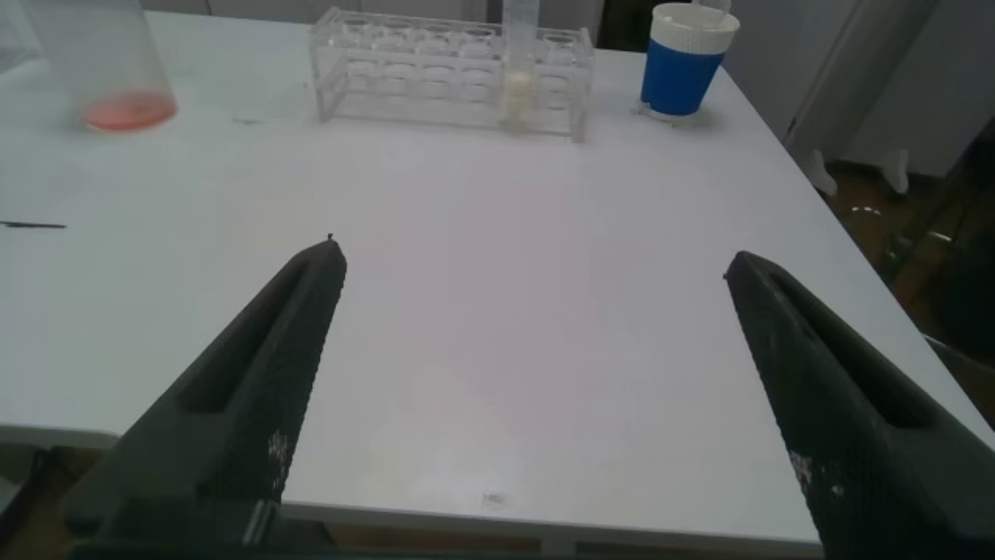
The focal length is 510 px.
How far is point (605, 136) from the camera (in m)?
0.466
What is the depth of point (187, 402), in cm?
7.3
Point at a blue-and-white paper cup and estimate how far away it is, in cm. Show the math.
Pixel: (692, 31)
Opposite edges: (646, 57), (717, 67)
Apparent size = sqrt((717 - 646)**2 + (67 - 57)**2) = 72 px
Physical size ~ 6.4 cm
Depth = focal length * physical size / apparent size = 510 * 6.4 / 72 = 45.3 cm
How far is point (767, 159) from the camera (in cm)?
45.3
